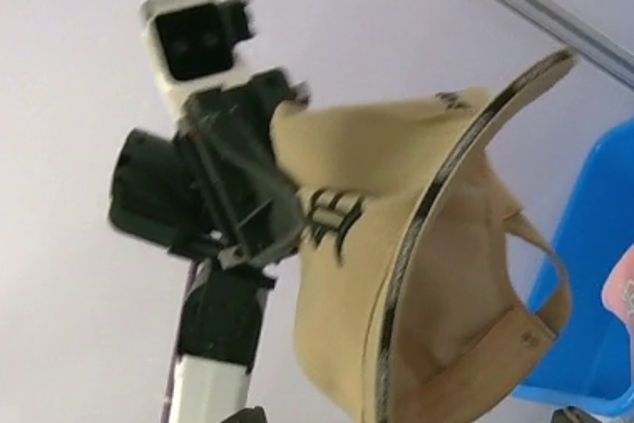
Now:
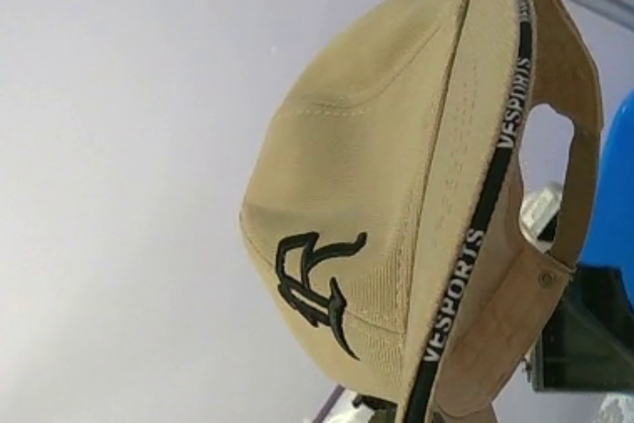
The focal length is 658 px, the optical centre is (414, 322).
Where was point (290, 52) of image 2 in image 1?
[280, 49]
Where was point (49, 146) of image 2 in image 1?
[16, 108]
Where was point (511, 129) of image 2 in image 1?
moved
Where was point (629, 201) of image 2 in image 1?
[595, 236]
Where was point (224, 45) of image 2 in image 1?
hidden
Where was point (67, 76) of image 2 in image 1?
[47, 39]
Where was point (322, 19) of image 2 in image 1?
[315, 21]
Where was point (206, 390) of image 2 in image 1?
[148, 383]
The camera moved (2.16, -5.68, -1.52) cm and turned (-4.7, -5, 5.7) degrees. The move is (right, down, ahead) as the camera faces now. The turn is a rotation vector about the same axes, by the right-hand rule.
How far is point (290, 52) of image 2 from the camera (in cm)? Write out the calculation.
In image 1: (280, 49)
Lens distortion: small
With the camera's turn undone = (280, 49) rotated by (4.7, 5, -5.7) degrees = (305, 1)
Disparity in y = 1 − 52 = -51 px
Pixels from centre = 1 − 322 = -321 px
Depth = (focal length × move down − pixels from centre × move ahead) ÷ disparity = (658 × (-5.68) − (-321) × (-1.52)) ÷ (-51) = (-3737.44 − 487.92) ÷ (-51) = -4225.36 ÷ (-51) = 82.9 cm
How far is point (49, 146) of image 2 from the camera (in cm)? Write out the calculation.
In image 1: (16, 108)
Lens distortion: small
With the camera's turn undone = (16, 108) rotated by (4.7, 5, -5.7) degrees = (60, 96)
Disparity in y = 96 − 146 = -50 px
Pixels from centre = 96 − 322 = -226 px
Depth = (focal length × move down − pixels from centre × move ahead) ÷ disparity = (658 × (-5.68) − (-226) × (-1.52)) ÷ (-50) = (-3737.44 − 343.52) ÷ (-50) = -4080.96 ÷ (-50) = 81.6 cm
